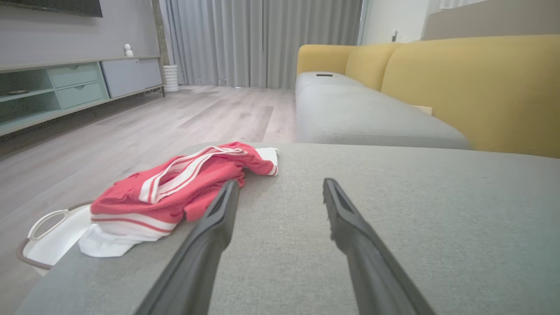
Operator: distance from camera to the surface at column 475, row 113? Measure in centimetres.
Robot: approx. 75.6 cm
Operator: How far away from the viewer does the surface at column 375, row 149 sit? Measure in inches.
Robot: approx. 19.2 in
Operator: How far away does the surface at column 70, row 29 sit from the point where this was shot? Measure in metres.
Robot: approx. 1.816 m
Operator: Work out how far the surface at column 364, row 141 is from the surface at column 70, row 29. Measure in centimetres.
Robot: approx. 272.4 cm
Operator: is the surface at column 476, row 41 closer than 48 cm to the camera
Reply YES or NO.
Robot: NO
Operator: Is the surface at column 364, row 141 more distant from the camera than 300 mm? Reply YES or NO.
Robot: YES
